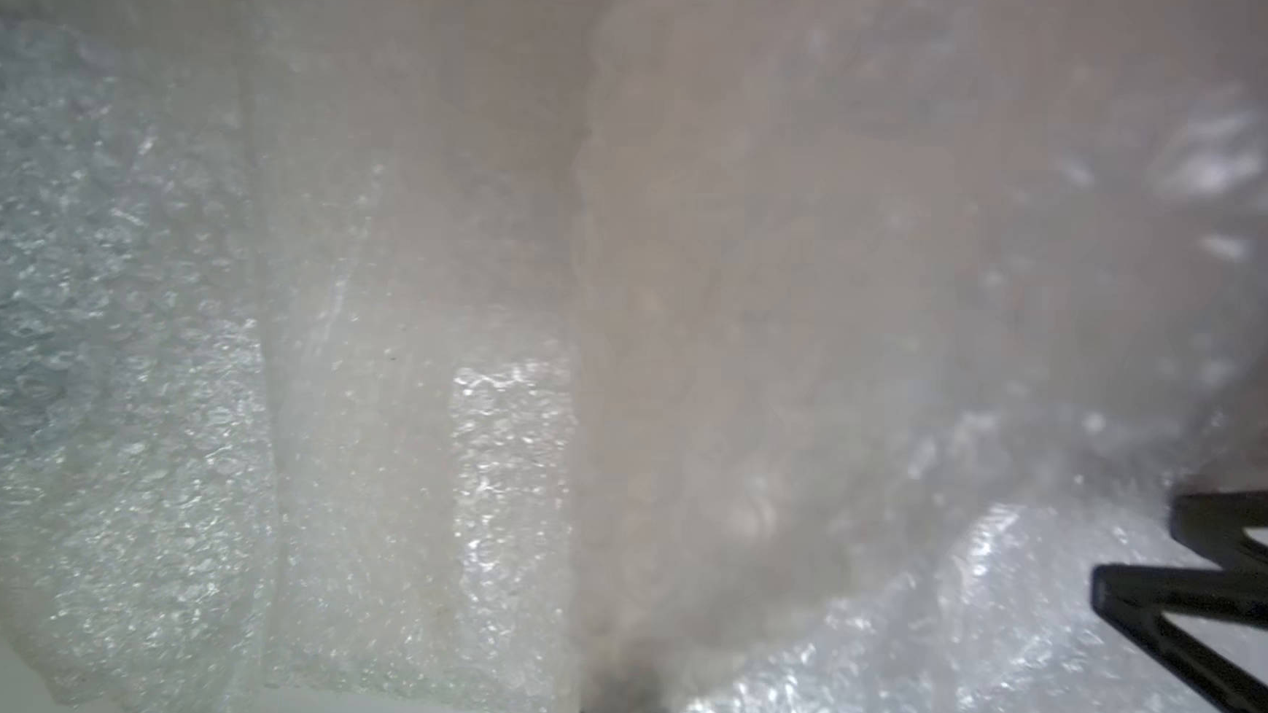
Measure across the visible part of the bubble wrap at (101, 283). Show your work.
Physical span: about 29.0 cm
Opposite edges: (101, 45), (101, 696)
Span in the image = 696 - 45 = 651 px
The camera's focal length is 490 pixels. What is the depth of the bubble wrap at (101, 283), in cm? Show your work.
Distance = focal length * physical span / span in the image = 490 * 29.0 / 651 = 21.8 cm
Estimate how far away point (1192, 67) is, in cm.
12.6
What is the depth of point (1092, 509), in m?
0.160
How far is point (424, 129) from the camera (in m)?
0.153
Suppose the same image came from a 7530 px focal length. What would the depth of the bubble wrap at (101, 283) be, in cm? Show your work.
Distance = focal length * physical span / span in the image = 7530 * 29.0 / 651 = 335.4 cm
